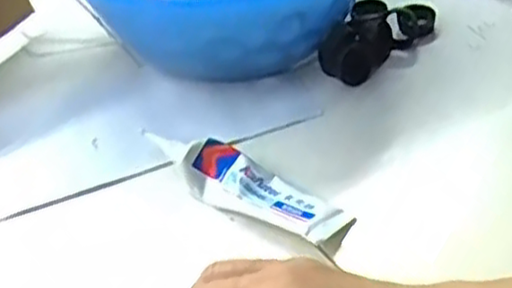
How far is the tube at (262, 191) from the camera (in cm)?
41.8
